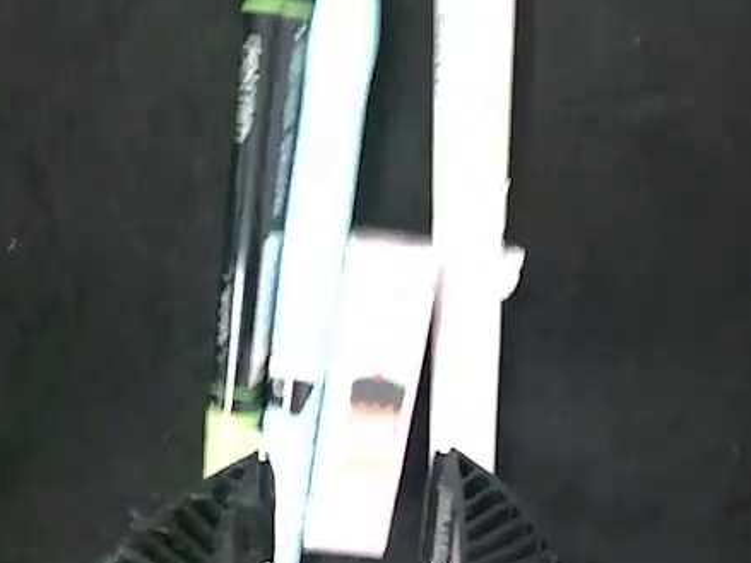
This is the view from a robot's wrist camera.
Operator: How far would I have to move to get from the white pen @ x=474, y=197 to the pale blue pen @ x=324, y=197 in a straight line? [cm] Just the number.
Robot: 3
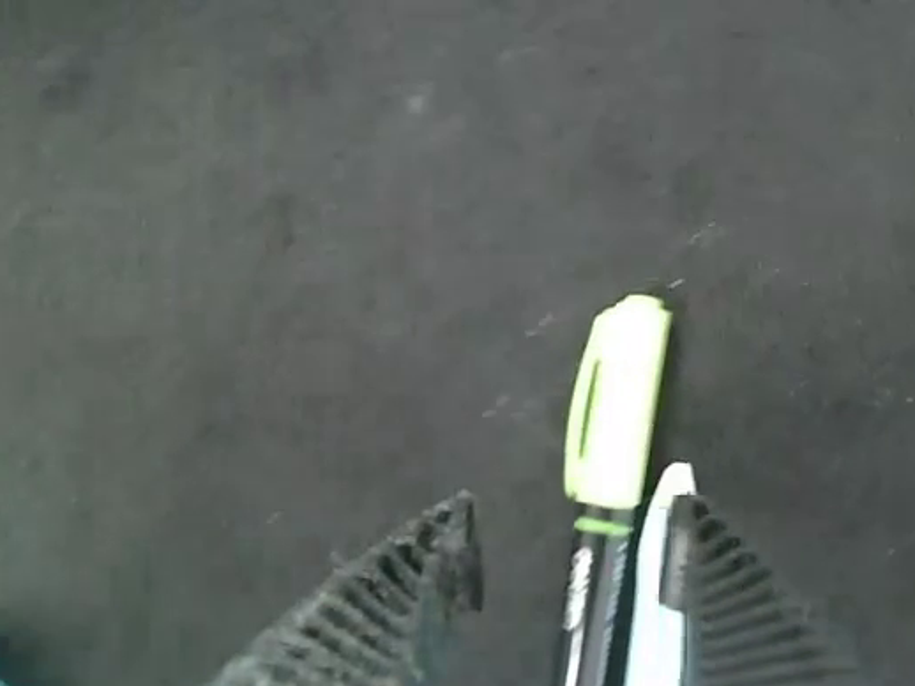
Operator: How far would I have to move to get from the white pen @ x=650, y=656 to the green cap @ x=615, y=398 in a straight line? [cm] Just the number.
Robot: 5
